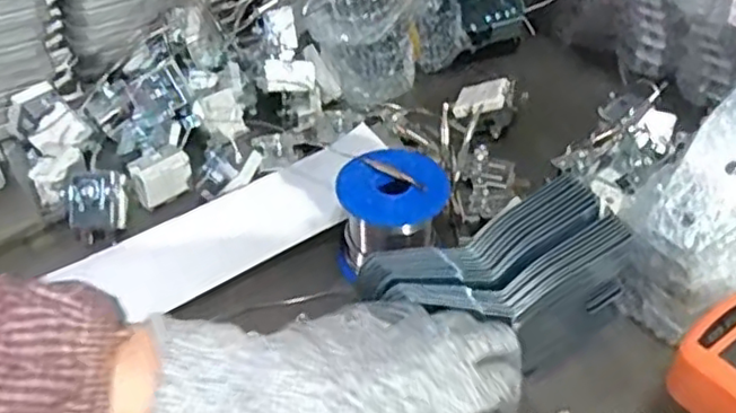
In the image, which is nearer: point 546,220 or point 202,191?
point 546,220

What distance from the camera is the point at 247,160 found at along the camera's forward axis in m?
0.463

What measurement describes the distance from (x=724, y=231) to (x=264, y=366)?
9.02 inches

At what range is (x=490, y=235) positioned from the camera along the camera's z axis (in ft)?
1.211

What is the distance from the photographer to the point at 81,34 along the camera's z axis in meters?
0.532

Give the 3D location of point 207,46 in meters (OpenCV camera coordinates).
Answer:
(-0.122, -0.121, 0.548)

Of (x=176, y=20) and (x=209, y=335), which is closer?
(x=209, y=335)

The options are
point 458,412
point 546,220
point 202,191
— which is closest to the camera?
point 458,412

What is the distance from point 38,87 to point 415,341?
365mm

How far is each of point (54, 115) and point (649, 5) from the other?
17.60 inches

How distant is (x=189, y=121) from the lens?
1.658ft

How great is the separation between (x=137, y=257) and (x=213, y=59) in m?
0.190

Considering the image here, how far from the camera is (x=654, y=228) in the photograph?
1.189 ft

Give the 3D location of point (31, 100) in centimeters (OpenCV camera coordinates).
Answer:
(-23.7, -7.4, 51.0)

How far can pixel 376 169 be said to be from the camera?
16.23 inches

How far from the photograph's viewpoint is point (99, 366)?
0.255 m

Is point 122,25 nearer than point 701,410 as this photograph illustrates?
No

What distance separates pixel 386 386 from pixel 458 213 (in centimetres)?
18.0

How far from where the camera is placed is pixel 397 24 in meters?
0.556

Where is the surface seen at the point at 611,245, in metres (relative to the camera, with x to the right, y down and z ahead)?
(0.125, 0.020, 0.365)

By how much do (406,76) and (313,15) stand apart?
0.297ft

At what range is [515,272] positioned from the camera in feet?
1.172

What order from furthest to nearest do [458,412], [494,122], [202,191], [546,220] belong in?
[494,122]
[202,191]
[546,220]
[458,412]
